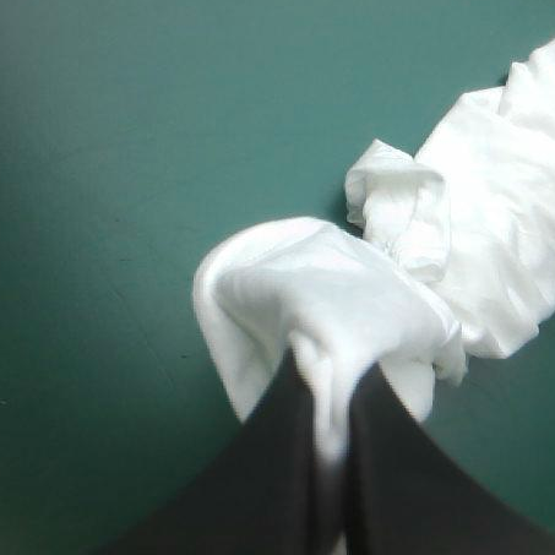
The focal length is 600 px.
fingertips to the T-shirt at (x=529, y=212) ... 247 millimeters
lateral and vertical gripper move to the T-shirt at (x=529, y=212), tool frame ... right by 112 millimeters / down by 38 millimeters
